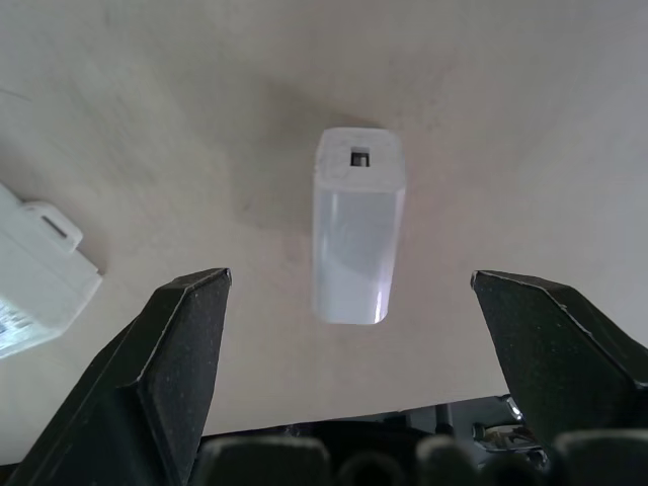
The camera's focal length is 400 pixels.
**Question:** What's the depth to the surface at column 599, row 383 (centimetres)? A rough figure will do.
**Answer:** 6

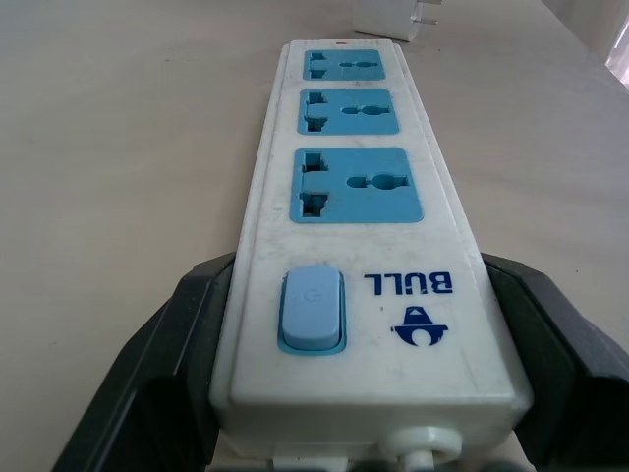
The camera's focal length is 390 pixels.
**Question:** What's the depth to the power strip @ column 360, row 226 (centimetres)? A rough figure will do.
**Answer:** 9

